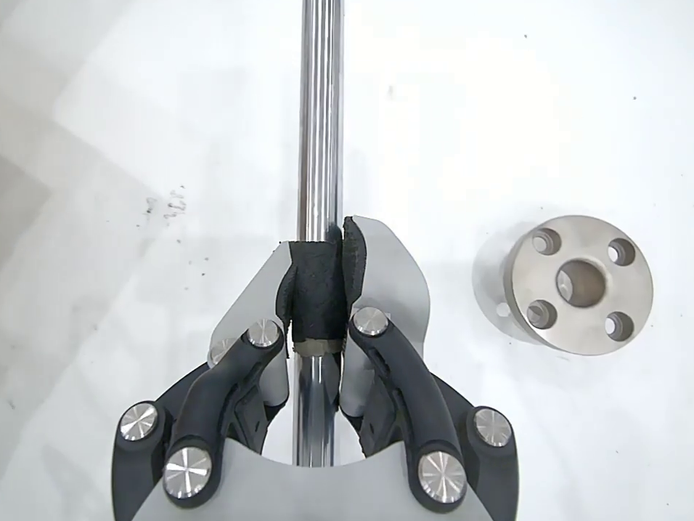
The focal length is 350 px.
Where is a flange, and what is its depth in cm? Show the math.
Position in the image: (578, 283)
Edge pixels: (504, 285), (652, 285)
Size in the image = 652 - 504 = 148 px
Real size ≈ 6.1 cm
Distance = focal length × real size / size in the image = 350 × 6.1 / 148 = 14.4 cm
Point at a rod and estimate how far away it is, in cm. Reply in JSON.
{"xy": [324, 80], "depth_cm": 12.5}
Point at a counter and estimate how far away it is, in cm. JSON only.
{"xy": [539, 45], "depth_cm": 18.2}
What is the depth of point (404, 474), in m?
0.061
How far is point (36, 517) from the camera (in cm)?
17.3
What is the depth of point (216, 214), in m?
0.188
